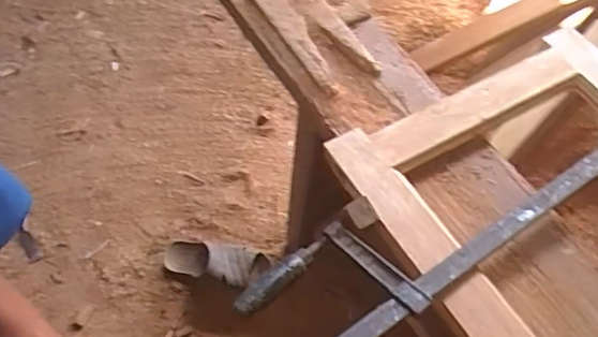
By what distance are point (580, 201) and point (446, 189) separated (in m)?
0.71

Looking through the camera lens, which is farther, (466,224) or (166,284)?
(166,284)

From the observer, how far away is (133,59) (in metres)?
1.74

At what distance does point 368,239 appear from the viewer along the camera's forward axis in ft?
2.54

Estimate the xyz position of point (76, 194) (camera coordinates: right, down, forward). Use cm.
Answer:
(-56.7, 6.7, 153.5)

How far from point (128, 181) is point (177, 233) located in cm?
19.7

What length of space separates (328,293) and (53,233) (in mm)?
692

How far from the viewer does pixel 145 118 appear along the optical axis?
5.425 ft

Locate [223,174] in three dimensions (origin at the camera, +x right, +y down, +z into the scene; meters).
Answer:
(-0.197, 0.015, 1.573)

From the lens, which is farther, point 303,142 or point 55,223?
point 55,223

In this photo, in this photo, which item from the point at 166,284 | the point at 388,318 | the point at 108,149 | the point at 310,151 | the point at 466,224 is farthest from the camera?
the point at 108,149

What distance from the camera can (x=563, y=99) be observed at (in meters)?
1.35

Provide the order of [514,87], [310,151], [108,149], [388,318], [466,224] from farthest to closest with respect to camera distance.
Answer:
[108,149], [310,151], [514,87], [466,224], [388,318]

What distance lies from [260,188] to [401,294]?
863 millimetres

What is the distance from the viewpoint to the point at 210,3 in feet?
6.03

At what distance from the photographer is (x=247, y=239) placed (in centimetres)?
148.1

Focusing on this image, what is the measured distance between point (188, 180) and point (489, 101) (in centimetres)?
89.0

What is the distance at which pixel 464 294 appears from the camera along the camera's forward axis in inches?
28.54

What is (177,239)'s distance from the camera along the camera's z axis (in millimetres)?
1481

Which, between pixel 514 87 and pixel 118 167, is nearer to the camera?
pixel 514 87

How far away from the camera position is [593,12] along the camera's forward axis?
141.6 centimetres

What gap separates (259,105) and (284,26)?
72.8 centimetres

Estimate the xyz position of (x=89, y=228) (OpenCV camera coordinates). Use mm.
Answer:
(-522, 148, 1500)
